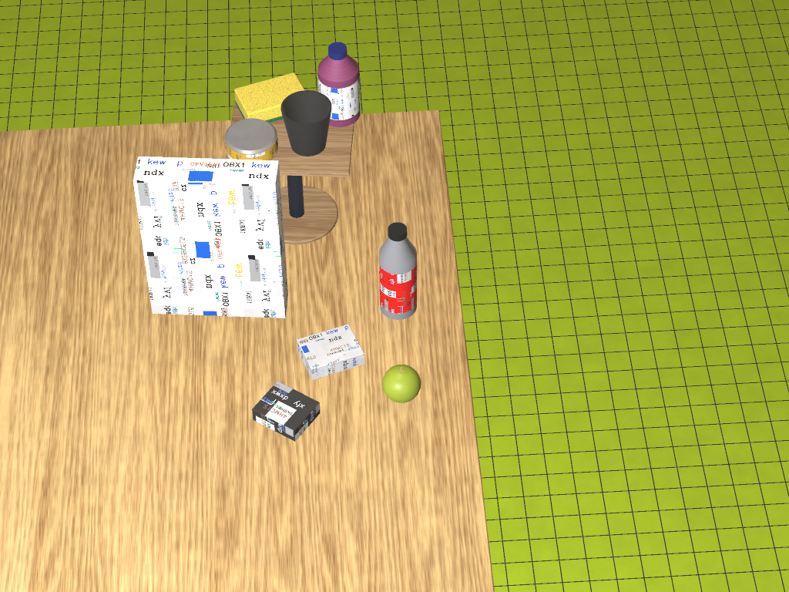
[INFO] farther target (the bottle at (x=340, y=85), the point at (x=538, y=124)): point at (x=538, y=124)
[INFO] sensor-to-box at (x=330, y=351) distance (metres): 3.2
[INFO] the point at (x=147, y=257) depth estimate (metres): 3.2
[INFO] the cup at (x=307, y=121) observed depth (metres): 3.3
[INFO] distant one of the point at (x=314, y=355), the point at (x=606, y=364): point at (x=606, y=364)
